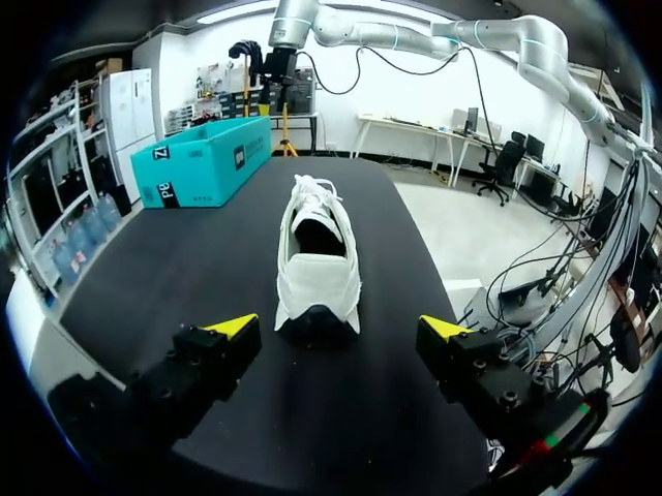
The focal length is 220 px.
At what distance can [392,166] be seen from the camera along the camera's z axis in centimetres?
310.6

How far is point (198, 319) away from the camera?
21.5 cm

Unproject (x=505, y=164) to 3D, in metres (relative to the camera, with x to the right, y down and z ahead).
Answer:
(2.305, -1.051, 2.228)

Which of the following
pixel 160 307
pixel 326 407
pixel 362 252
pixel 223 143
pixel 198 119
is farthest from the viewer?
pixel 198 119

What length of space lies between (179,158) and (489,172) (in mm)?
3341

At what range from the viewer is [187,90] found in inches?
88.30

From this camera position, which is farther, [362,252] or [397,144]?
[397,144]

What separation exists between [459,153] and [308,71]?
252.5 centimetres

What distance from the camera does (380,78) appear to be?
238.9 cm

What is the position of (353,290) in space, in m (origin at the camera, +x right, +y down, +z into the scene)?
(0.013, 0.044, 0.188)

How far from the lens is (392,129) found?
2908 mm

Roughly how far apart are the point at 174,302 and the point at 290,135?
3.198 metres

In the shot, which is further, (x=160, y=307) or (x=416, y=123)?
(x=416, y=123)

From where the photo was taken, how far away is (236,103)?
2182 millimetres

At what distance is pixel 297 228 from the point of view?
0.809ft

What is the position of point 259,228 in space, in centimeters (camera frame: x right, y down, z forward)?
(-14.3, -2.1, 37.3)

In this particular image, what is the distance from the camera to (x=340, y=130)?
289.7 centimetres

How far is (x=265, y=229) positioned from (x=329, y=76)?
9.819ft

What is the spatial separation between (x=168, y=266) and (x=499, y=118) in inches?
174.47

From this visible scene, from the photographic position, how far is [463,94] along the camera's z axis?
243.6 cm

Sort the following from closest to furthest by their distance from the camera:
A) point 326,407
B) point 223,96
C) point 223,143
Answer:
point 326,407 < point 223,143 < point 223,96

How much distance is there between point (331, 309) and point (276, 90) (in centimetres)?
284.7

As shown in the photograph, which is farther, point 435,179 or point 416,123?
point 435,179
